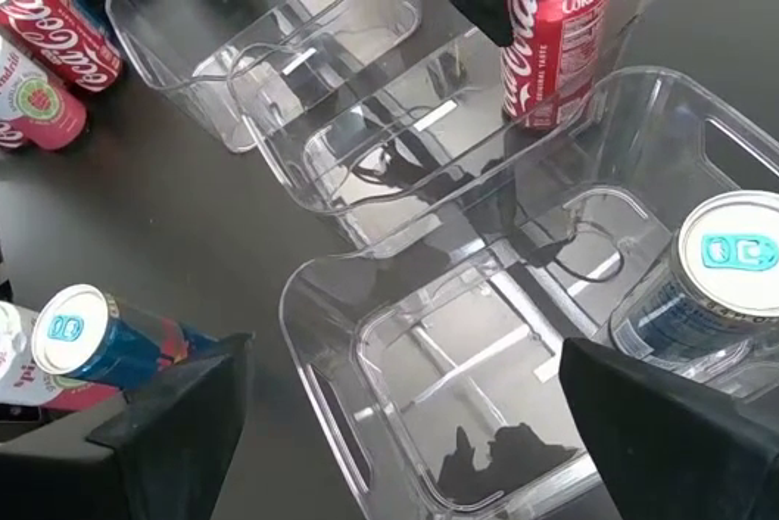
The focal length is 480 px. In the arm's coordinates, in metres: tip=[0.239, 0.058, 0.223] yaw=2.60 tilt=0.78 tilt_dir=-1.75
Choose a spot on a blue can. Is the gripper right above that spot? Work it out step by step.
Blue can: pixel (731, 273)
Spot straight below the gripper: (498, 415)
Error right in the image: about 0.102 m
Error up in the image: about 0.042 m
Image right, in the arm's axes = (cos(yaw), sin(yaw)) = (cos(2.60), sin(2.60)) = (-0.857, 0.516)
Image up, in the arm's axes = (-sin(yaw), cos(yaw)) = (-0.516, -0.857)
Move = error right * image right + error up * image up = 0.102 * (-0.857, 0.516) + 0.042 * (-0.516, -0.857) = (-0.109, 0.017) m
Goal = tip + move = (0.239, 0.058) + (-0.109, 0.017) = (0.130, 0.075) m
Distance to move = sqrt((-0.109)^2 + 0.017^2) = 0.110 m
Lined up (within 0.02 m)? 0.110 >= 0.02, so no
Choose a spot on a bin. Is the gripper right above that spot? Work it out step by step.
Bin: pixel (480, 376)
Spot straight below the gripper: (498, 415)
Error right in the image: about -0.009 m
Error up in the image: about 0.025 m
Image right, in the arm's axes = (cos(yaw), sin(yaw)) = (cos(2.60), sin(2.60)) = (-0.857, 0.516)
Image up, in the arm's axes = (-sin(yaw), cos(yaw)) = (-0.516, -0.857)
Move = error right * image right + error up * image up = -0.009 * (-0.857, 0.516) + 0.025 * (-0.516, -0.857) = (-0.005, -0.026) m
Goal = tip + move = (0.239, 0.058) + (-0.005, -0.026) = (0.234, 0.032) m
Distance to move = sqrt((-0.005)^2 + (-0.026)^2) = 0.026 m
Lined up (within 0.02 m)? 0.026 >= 0.02, so no
